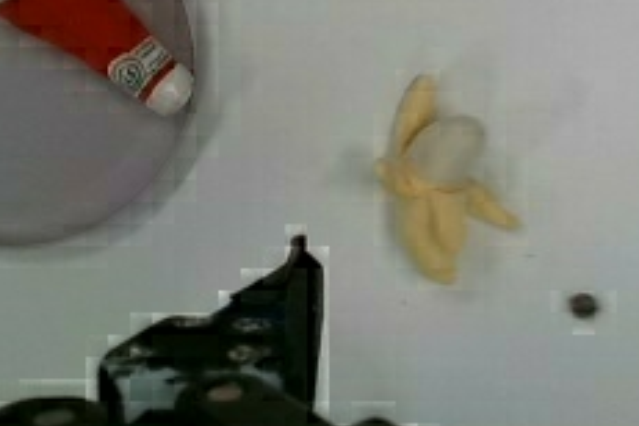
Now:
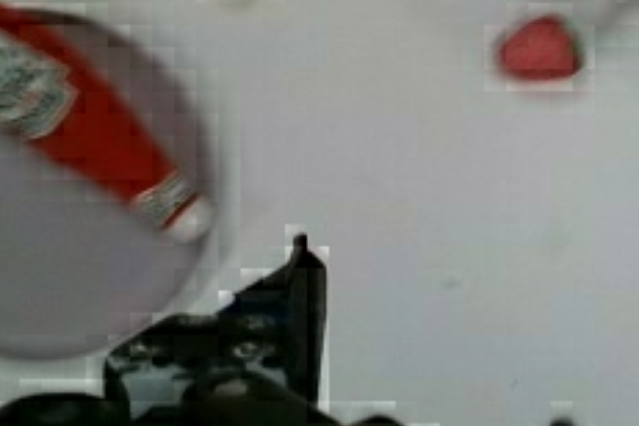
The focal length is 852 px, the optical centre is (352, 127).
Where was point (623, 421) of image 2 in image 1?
out of view
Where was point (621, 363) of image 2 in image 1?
out of view
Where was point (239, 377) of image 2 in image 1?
on the gripper
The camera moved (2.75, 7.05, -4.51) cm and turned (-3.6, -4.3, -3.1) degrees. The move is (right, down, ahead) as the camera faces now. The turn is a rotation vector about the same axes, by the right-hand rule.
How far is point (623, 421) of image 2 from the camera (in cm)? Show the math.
Same point in image 1: out of view, so can't triangulate
Depth: about 60.7 cm
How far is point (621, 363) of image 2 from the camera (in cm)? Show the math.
Same point in image 1: out of view, so can't triangulate
Depth: about 60.7 cm
